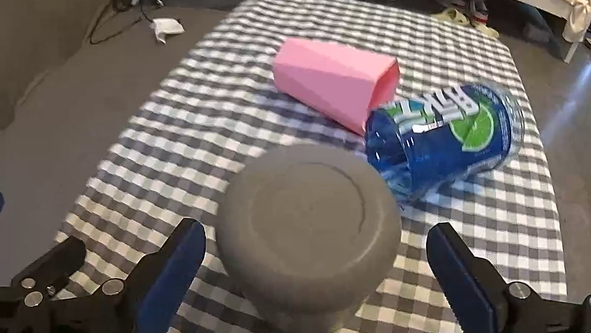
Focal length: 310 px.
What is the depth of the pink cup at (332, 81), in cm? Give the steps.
Actual size ≈ 5.9 cm
Edges: (316, 110), (352, 46)
Apparent size = √((352 − 316)² + (110 − 46)²) = 73 px
Depth = focal length × actual size / apparent size = 310 × 5.9 / 73 = 25.1 cm
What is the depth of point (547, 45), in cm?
146.2
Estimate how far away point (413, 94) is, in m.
0.30
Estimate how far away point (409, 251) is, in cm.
19.5
